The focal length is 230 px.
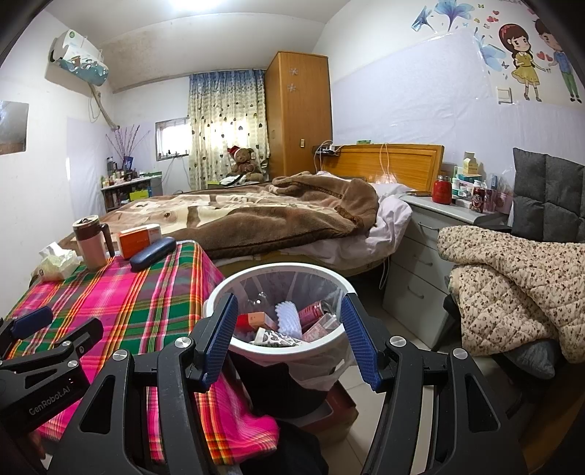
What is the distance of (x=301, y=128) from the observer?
2075mm

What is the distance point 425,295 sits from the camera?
0.759 meters

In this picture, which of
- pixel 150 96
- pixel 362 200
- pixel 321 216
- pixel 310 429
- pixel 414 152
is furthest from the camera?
pixel 150 96

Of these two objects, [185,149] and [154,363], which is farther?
[185,149]

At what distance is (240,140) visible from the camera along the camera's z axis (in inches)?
103.75

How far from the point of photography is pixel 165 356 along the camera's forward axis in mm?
66

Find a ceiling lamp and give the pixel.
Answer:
[182, 5]

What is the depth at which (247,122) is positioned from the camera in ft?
8.440

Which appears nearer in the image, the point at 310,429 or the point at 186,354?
the point at 186,354

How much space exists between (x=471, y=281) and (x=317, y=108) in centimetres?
225.4

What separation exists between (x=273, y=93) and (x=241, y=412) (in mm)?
2698

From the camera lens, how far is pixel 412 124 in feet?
3.735

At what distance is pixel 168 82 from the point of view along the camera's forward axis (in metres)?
2.095

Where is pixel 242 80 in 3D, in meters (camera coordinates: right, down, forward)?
(-0.568, -2.102, 2.329)

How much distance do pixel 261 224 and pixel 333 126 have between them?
1.825 meters

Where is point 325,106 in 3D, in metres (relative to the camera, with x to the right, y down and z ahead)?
(0.417, -1.446, 2.062)

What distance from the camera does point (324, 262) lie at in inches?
32.89

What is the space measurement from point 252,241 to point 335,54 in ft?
7.394
